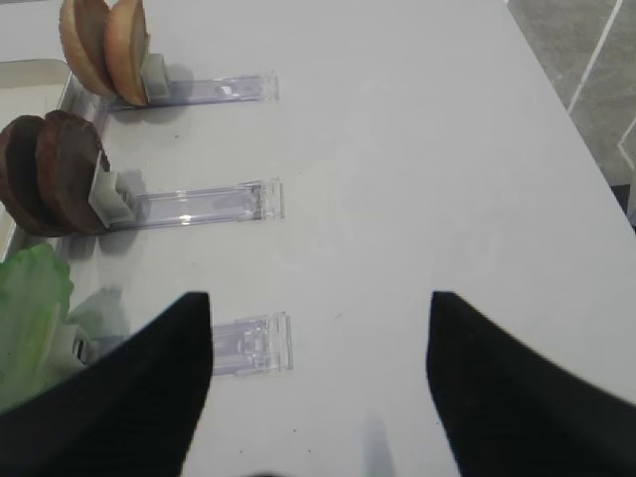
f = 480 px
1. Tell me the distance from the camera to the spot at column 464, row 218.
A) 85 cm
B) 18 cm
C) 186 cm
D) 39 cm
D
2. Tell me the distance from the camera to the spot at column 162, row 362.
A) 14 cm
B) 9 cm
B
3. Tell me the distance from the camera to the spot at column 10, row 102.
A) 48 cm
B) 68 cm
A
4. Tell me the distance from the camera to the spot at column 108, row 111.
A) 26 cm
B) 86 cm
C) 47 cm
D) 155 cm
C
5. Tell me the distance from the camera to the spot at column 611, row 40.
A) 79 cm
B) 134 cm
B
